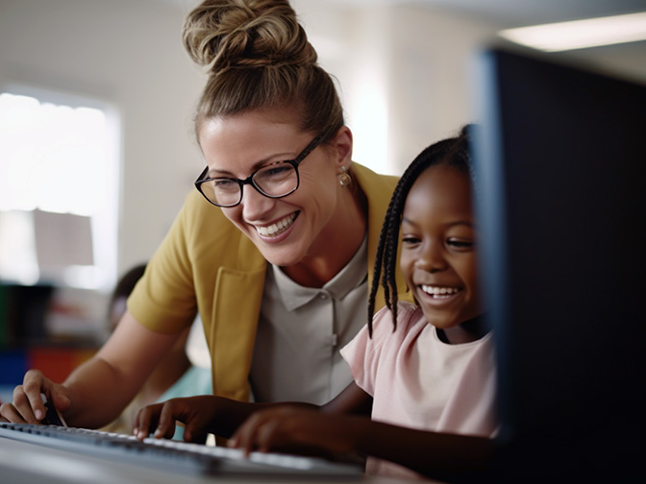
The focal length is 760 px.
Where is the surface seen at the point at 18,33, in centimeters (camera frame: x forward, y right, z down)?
(422, -170, -117)

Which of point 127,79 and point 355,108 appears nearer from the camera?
point 127,79

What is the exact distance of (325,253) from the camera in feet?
4.49

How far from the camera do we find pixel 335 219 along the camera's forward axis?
4.41 feet

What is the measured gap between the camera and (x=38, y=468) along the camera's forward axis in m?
0.55

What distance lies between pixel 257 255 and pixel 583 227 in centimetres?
92

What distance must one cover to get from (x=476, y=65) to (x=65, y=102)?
170 inches

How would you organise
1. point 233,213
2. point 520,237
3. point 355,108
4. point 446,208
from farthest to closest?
point 355,108, point 233,213, point 446,208, point 520,237

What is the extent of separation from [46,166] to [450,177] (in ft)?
13.0

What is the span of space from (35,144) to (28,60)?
0.47 metres

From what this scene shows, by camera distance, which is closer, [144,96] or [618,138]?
[618,138]

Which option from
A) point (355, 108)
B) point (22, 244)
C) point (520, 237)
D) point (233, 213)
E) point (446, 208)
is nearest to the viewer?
point (520, 237)

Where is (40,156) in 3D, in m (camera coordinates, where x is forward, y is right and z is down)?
(4.36, -1.63, -0.50)

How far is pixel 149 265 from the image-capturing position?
152 centimetres

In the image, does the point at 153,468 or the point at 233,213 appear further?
the point at 233,213

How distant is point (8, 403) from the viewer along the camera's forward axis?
108 centimetres

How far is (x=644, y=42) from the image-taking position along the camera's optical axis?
5.72 meters

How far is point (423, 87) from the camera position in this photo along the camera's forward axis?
5571mm

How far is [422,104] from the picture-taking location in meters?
5.53

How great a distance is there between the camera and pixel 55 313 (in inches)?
163

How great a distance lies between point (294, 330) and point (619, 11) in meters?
5.13

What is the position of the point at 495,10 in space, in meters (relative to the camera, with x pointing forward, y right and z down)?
(5.70, 1.27, -1.72)

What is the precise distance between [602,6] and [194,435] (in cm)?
537
